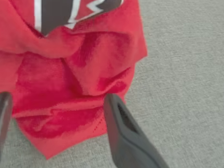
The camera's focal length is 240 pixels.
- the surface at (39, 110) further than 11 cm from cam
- Yes
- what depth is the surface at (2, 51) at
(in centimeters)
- Roughly 10.2 cm from the viewpoint.
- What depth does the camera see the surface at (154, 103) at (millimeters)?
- Estimated at 208 mm.
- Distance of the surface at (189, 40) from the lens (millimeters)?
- Roughly 265 mm.
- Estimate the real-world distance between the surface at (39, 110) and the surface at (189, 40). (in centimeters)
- Roughly 18.5 cm in a straight line.
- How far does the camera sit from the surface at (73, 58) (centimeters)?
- The surface at (73, 58) sits about 13.6 cm away.
